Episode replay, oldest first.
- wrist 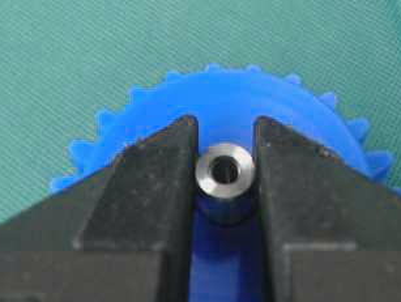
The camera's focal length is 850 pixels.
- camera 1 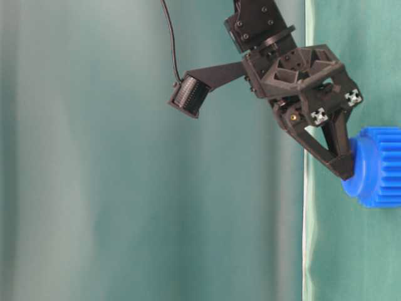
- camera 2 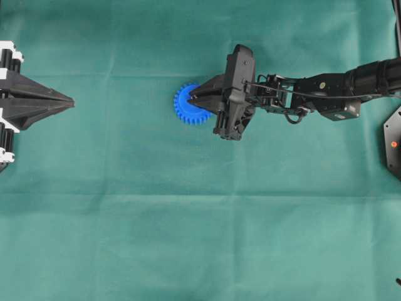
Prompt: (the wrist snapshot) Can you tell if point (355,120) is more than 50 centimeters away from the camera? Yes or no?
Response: no

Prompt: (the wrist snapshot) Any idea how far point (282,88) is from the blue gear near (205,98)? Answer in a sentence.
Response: Measured point to point, point (282,88) and the blue gear near (205,98) are 1.7 centimeters apart.

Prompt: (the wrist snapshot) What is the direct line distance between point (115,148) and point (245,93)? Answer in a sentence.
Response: The Euclidean distance from point (115,148) to point (245,93) measures 3.0 centimeters.

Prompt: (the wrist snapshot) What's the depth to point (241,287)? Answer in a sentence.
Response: The camera is separated from point (241,287) by 16.0 centimeters.

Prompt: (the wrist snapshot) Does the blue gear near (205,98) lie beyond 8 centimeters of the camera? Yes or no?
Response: yes

